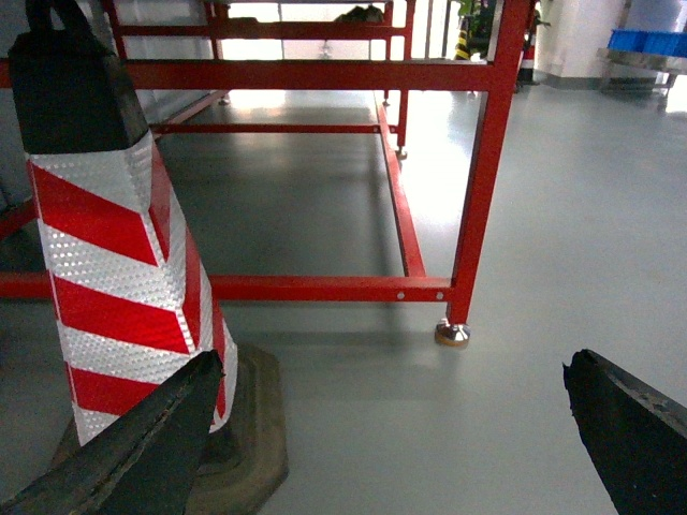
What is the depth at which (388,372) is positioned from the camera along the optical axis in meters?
0.862

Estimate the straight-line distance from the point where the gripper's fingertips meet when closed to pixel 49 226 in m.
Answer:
0.496

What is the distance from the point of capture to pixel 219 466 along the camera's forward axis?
64.4cm

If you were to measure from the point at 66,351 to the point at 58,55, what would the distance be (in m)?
0.336

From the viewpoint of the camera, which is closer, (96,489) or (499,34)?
(96,489)

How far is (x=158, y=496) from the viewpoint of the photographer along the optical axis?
73 mm

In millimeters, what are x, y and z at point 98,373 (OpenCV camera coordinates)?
(-319, 134, 542)

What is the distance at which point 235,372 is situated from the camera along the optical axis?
717 millimetres

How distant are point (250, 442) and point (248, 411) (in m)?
0.056

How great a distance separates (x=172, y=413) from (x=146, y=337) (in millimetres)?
513

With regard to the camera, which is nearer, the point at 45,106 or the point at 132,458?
the point at 132,458

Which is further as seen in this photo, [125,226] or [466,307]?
[466,307]

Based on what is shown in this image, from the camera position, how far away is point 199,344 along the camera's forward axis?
1.884 feet

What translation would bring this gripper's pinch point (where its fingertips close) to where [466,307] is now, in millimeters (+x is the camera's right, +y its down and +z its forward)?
(230, 59, 792)

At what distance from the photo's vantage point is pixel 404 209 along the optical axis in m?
1.178

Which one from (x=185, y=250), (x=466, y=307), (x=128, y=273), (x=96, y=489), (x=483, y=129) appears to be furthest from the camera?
(x=466, y=307)

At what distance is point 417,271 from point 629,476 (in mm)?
843

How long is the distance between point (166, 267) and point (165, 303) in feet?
0.146

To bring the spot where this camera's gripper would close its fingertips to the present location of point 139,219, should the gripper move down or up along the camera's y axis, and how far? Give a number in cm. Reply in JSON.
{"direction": "up", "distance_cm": 7.7}

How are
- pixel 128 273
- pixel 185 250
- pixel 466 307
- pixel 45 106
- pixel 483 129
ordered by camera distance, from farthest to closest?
pixel 466 307, pixel 483 129, pixel 185 250, pixel 128 273, pixel 45 106

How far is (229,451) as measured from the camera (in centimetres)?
64.8

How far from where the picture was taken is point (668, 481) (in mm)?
74

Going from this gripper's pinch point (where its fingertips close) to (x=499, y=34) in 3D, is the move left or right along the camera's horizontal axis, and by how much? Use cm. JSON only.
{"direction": "right", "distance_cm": 20.2}

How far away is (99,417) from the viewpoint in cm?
56.8

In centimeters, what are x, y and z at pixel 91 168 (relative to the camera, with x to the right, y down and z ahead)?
(-26.9, -10.3, 44.6)

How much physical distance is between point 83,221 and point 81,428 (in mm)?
299

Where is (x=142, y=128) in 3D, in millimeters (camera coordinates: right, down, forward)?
(-241, -162, 496)
